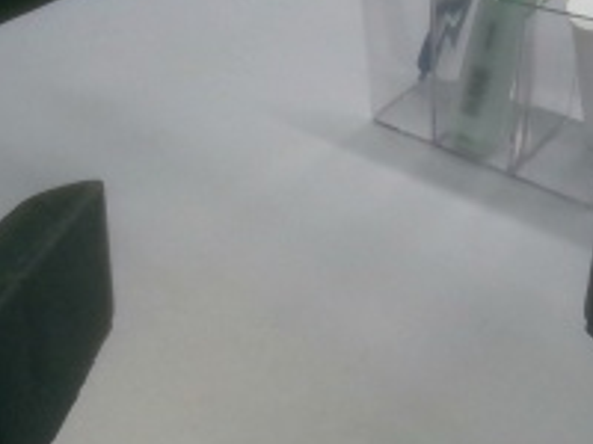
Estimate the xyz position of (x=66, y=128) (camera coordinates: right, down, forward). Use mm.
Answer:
(-137, -56, 378)

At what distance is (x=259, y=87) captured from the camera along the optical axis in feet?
1.268

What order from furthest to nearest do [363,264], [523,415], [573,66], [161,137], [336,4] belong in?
[336,4], [161,137], [363,264], [573,66], [523,415]

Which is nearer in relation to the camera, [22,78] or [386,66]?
[386,66]

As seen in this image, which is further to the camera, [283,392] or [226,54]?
[226,54]

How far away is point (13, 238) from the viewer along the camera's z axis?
7.8 cm

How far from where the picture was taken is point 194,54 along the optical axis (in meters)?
0.427

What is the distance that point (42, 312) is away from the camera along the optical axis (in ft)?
0.245

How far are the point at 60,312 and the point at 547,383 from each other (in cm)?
18.6

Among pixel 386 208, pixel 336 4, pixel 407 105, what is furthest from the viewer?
pixel 336 4

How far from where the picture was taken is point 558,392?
218mm

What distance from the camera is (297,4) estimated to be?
0.468 metres

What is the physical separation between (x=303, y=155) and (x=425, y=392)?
0.482ft

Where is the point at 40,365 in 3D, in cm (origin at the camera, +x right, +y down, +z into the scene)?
(-2.9, 1.6, 7.4)

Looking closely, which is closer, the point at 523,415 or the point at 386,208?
the point at 523,415

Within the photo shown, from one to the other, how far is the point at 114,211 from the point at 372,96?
144mm

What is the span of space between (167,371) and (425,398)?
94 mm

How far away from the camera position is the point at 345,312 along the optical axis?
0.253 metres

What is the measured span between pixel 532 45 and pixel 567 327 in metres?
0.107

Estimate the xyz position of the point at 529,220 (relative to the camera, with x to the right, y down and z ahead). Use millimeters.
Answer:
(99, -1, 277)

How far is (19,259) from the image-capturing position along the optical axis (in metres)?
0.073

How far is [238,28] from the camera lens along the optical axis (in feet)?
1.474

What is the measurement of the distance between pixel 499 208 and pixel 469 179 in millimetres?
23
